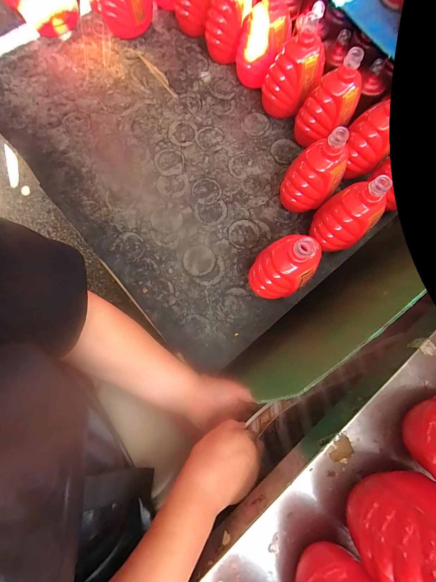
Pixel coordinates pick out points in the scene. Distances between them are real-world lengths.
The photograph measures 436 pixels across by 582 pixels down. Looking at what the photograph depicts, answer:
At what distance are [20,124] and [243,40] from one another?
526 millimetres

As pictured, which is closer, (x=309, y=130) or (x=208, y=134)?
(x=309, y=130)

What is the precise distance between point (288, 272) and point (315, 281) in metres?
0.135

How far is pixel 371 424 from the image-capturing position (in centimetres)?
30.2

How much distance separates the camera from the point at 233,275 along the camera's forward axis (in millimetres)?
511

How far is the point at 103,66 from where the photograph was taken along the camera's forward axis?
61.5 cm

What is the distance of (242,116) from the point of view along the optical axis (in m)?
0.585

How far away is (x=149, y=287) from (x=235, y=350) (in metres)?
0.209

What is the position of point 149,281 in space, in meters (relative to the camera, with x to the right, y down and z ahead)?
(-0.138, -0.018, 0.506)

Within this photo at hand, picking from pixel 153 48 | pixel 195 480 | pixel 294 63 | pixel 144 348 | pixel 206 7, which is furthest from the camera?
pixel 153 48

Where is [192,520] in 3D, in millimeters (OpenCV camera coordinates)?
(-27, 242, 267)

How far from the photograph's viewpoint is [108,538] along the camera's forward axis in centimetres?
30.2

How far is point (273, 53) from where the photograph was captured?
1.714 feet

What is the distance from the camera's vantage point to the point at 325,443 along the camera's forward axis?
303mm

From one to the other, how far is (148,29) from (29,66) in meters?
0.301

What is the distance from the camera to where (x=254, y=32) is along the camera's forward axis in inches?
19.41

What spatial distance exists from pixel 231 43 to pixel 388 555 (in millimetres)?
844

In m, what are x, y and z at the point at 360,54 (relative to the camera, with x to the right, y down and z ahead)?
(0.230, -0.381, 0.407)

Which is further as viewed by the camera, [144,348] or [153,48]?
[153,48]

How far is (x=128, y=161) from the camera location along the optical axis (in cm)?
56.7

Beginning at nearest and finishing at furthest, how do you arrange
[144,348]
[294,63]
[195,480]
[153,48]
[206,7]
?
[195,480]
[144,348]
[294,63]
[206,7]
[153,48]

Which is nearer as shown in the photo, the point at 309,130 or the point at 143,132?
the point at 309,130

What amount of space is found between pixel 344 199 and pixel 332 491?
16.19 inches
